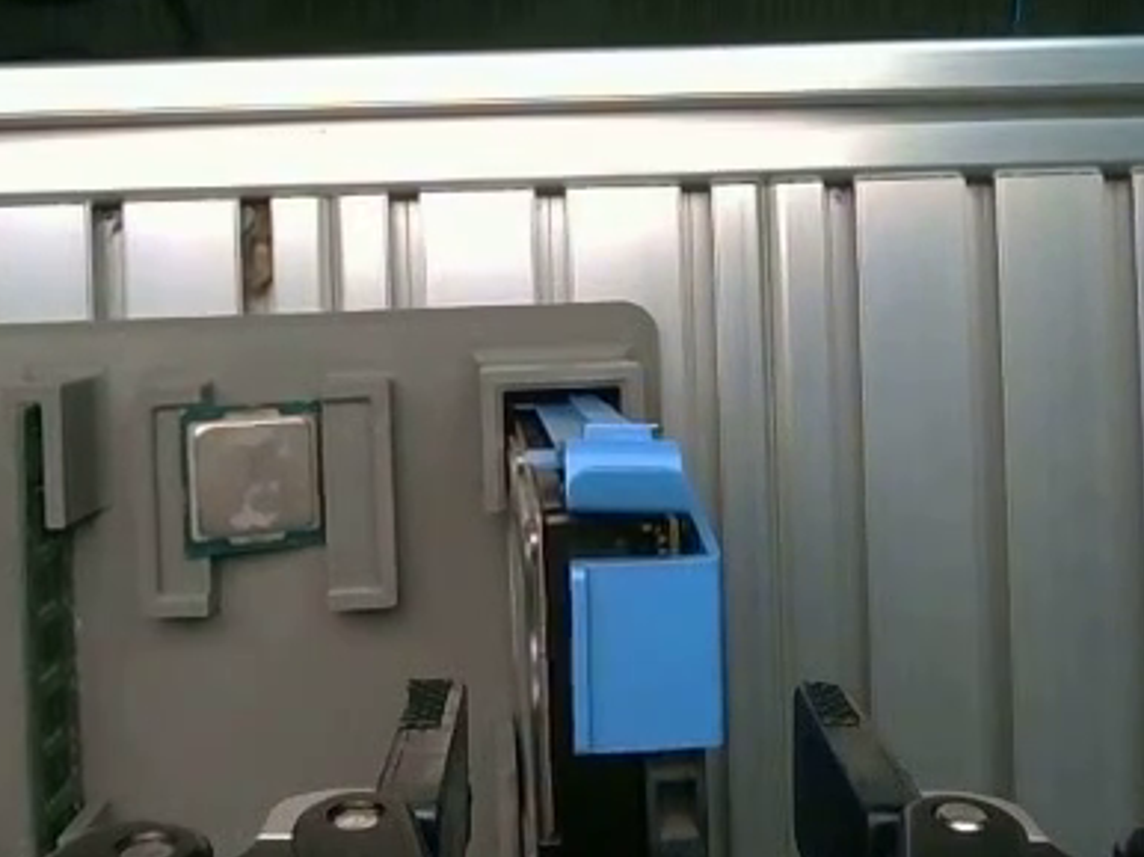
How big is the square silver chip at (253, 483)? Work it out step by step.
Real span ≈ 3.4 cm
Endpoints: (253, 410), (253, 544)
Span in pixels = 544 − 410 = 134 px
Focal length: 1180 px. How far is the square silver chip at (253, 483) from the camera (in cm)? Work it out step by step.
Depth = focal length × real span ÷ span in pixels = 1180 × 3.4 ÷ 134 = 29.9 cm
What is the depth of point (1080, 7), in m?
1.178
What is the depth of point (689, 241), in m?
0.321
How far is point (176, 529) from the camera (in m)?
0.297
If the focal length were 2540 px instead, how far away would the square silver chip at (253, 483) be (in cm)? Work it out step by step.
Depth = focal length × real span ÷ span in pixels = 2540 × 3.4 ÷ 134 = 64.4 cm
